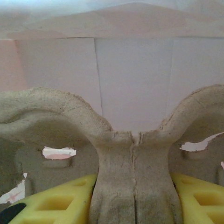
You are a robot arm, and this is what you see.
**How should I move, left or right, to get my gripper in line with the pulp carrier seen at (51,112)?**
Left

